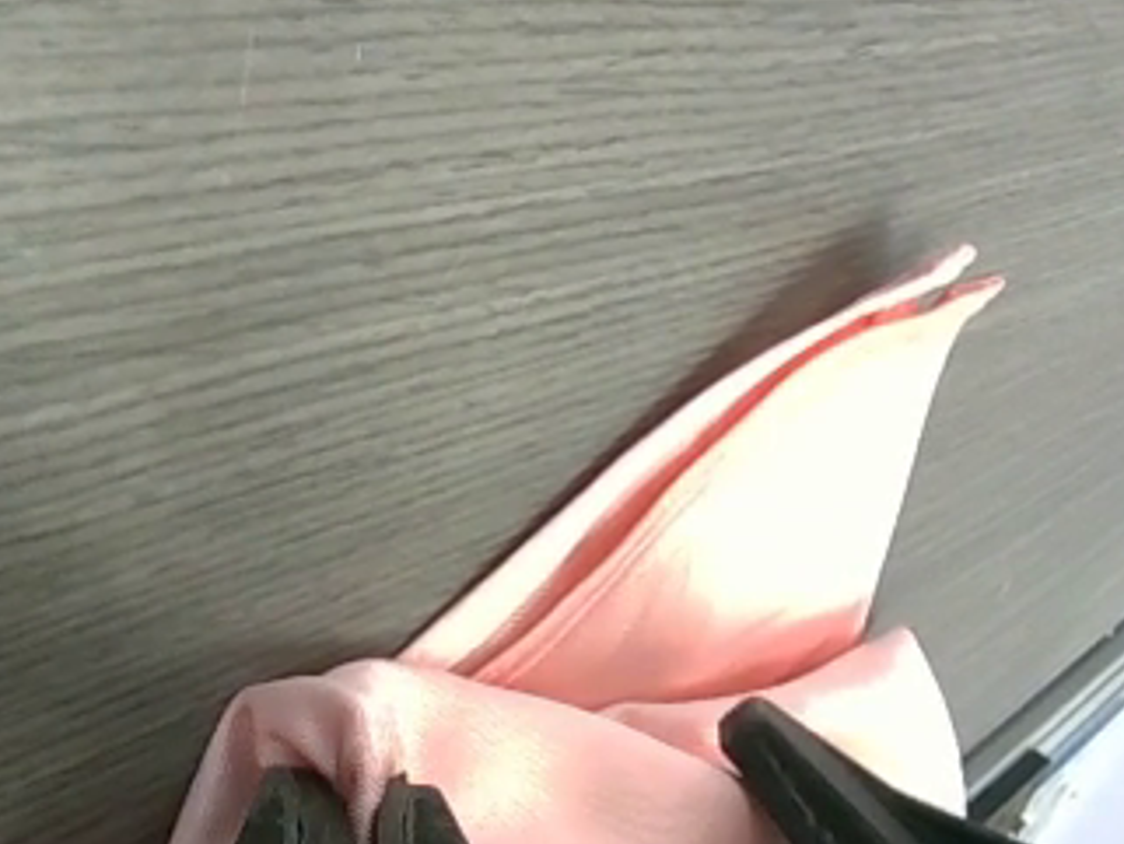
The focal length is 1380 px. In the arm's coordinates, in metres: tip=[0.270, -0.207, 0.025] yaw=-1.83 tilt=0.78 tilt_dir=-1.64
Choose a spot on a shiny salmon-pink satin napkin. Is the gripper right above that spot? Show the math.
Shiny salmon-pink satin napkin: at (702, 583)
Spot straight below the gripper: (265, 723)
Gap right in the image ≈ 0.078 m
Gap up in the image ≈ -0.022 m, ignoring height (the point only appears above the landing spot because of the viewpoint)
Image right, in the arm's axes = (cos(yaw), sin(yaw)) = (cos(-1.83), sin(-1.83)) = (-0.256, -0.967)
Image up, in the arm's axes = (-sin(yaw), cos(yaw)) = (0.967, -0.256)
Move = gap right × image right + gap up × image up = 0.078 × (-0.256, -0.967) + (-0.022) × (0.967, -0.256) = (-0.041, -0.070) m
New position = tip + move = (0.270, -0.207) + (-0.041, -0.070) = (0.229, -0.277) m
Length of the move = √((-0.041)² + (-0.070)²) = 0.081 m
Lined up (within 0.02 m)? 0.081 ≥ 0.02, so no
